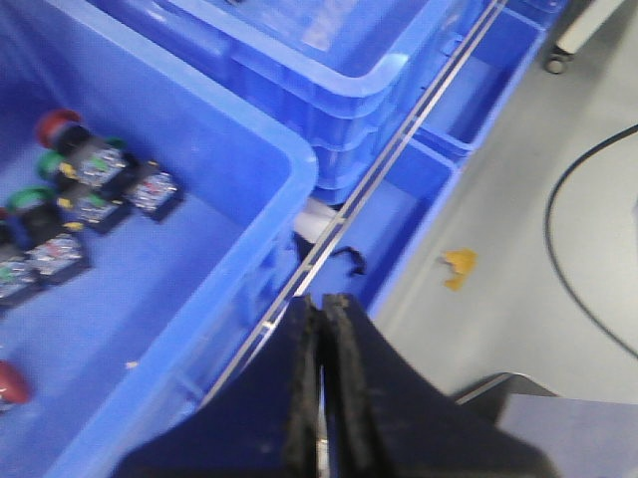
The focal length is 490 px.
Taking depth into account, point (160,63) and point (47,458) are 11.3 inches apart.
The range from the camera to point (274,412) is 2.8 inches.
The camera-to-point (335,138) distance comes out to 14.4 inches.
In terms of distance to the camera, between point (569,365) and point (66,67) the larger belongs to point (569,365).
